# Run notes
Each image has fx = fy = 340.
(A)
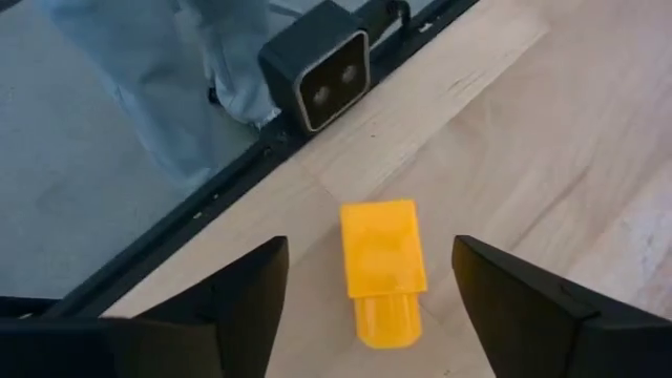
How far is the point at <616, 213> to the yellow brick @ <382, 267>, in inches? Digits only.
5.0
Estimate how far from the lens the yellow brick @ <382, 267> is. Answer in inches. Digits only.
5.2
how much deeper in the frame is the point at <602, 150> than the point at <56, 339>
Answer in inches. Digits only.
5.6
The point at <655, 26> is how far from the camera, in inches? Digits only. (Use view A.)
7.9
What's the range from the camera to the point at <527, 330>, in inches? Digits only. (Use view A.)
2.8
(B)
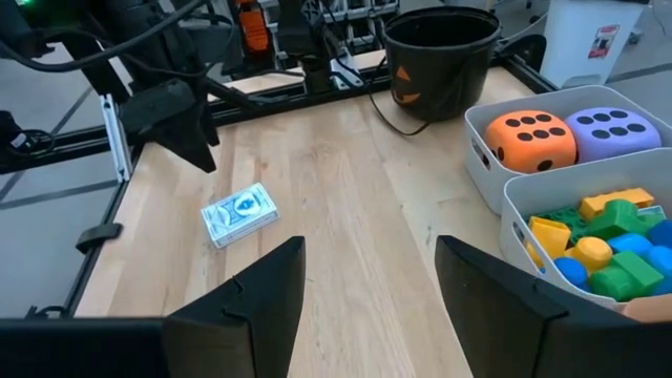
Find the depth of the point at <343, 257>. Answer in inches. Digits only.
16.0
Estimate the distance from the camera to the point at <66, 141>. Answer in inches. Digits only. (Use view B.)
26.5
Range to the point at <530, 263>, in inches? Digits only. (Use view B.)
12.5
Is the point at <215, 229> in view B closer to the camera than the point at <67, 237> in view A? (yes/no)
Yes
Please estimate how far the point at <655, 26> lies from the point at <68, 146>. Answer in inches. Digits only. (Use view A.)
51.1
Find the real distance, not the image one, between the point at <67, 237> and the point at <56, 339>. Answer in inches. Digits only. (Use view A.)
45.9
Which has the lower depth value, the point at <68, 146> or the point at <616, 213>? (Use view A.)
point at <616, 213>
